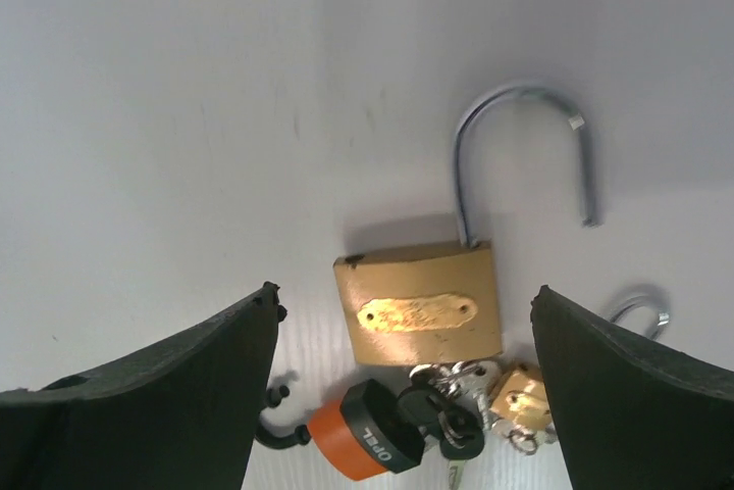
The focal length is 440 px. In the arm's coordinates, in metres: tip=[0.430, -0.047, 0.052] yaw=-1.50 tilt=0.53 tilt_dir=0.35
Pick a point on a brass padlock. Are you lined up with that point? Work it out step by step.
Brass padlock: at (417, 291)
Where the gripper would land: (415, 264)
Offset right in the image: about 0.001 m
Offset up in the image: about -0.011 m
Image right, in the arm's axes = (cos(yaw), sin(yaw)) = (cos(-1.50), sin(-1.50)) = (0.071, -0.997)
Image up, in the arm's axes = (-sin(yaw), cos(yaw)) = (0.997, 0.071)
Move = offset right * image right + offset up * image up = 0.001 * (0.071, -0.997) + (-0.011) * (0.997, 0.071) = (-0.011, -0.002) m
Target = tip + move = (0.430, -0.047) + (-0.011, -0.002) = (0.419, -0.049) m
Distance to move = sqrt((-0.011)^2 + (-0.002)^2) = 0.011 m
Lined up (within 0.02 m)? 0.011 < 0.02, so yes
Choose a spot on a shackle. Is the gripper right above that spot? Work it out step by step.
Shackle: at (513, 91)
Where the gripper would land: (415, 264)
Offset right in the image: about 0.033 m
Offset up in the image: about 0.064 m
Image right, in the arm's axes = (cos(yaw), sin(yaw)) = (cos(-1.50), sin(-1.50)) = (0.071, -0.997)
Image up, in the arm's axes = (-sin(yaw), cos(yaw)) = (0.997, 0.071)
Move = offset right * image right + offset up * image up = 0.033 * (0.071, -0.997) + 0.064 * (0.997, 0.071) = (0.066, -0.028) m
Target = tip + move = (0.430, -0.047) + (0.066, -0.028) = (0.496, -0.075) m
Distance to move = sqrt(0.066^2 + (-0.028)^2) = 0.072 m
Lined up (within 0.02 m)? 0.072 >= 0.02, so no
